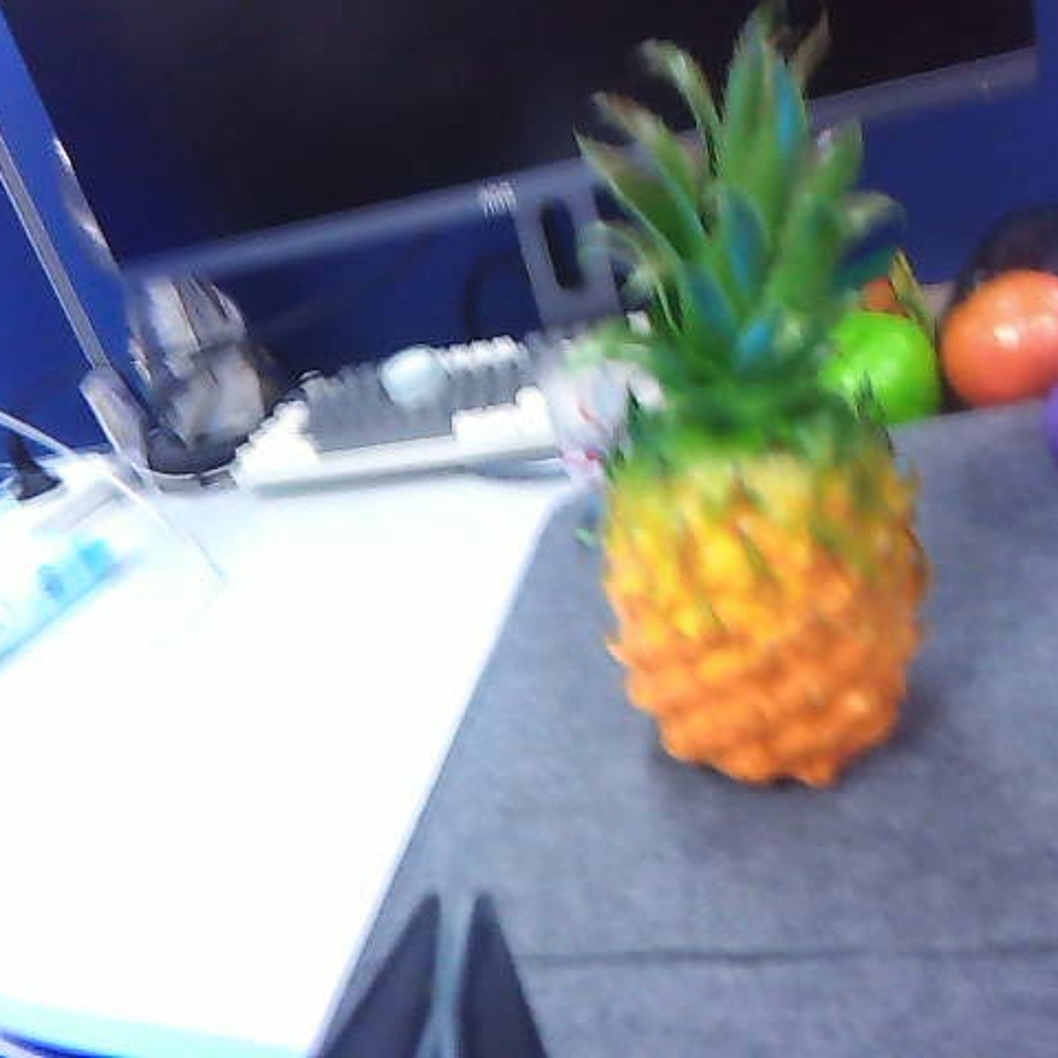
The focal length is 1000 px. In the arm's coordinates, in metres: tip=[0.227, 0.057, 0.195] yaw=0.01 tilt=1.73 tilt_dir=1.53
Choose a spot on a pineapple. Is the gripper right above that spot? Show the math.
Pineapple: pixel (763, 556)
Where the gripper would land: below the image
Error right in the image ≈ 0.052 m
Error up in the image ≈ 0.187 m
Image right, in the arm's axes = (cos(yaw), sin(yaw)) = (cos(0.01), sin(0.01)) = (1.000, 0.010)
Image up, in the arm's axes = (-sin(yaw), cos(yaw)) = (-0.010, 1.000)
Move = error right * image right + error up * image up = 0.052 * (1.000, 0.010) + 0.187 * (-0.010, 1.000) = (0.050, 0.188) m
Target = tip + move = (0.227, 0.057) + (0.050, 0.188) = (0.277, 0.245) m
Length of the move = sqrt(0.050^2 + 0.188^2) = 0.195 m
Lined up (within 0.02 m)? 0.195 >= 0.02, so no
